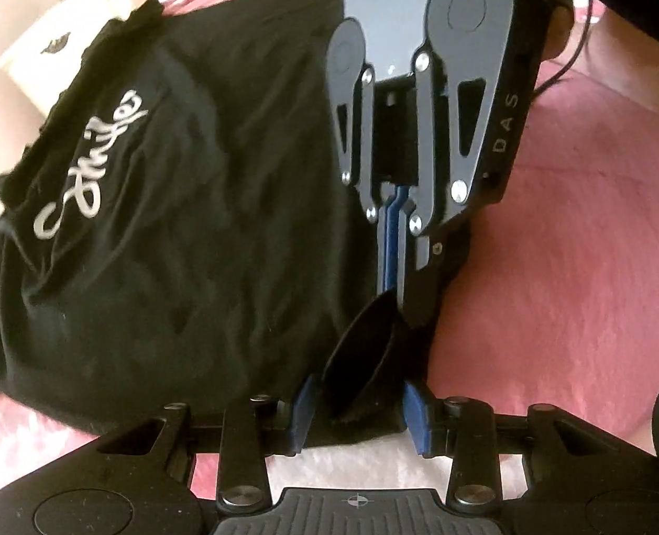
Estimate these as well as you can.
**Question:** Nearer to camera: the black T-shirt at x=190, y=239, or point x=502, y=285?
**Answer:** Point x=502, y=285

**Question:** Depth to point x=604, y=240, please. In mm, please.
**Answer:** 190 millimetres

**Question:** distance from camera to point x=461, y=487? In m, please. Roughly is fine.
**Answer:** 0.06 metres

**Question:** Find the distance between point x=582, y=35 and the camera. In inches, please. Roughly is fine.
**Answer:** 10 inches

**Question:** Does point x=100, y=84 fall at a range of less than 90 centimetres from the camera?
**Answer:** Yes

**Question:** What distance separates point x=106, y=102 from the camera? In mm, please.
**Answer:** 343 millimetres

